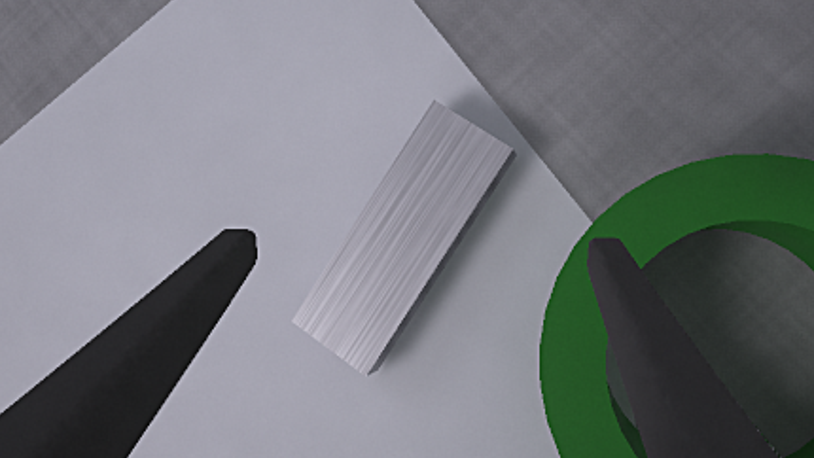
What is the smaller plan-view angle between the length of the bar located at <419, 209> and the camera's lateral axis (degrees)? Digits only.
56
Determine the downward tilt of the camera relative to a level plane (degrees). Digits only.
75
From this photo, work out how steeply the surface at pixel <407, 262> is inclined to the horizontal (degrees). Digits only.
0
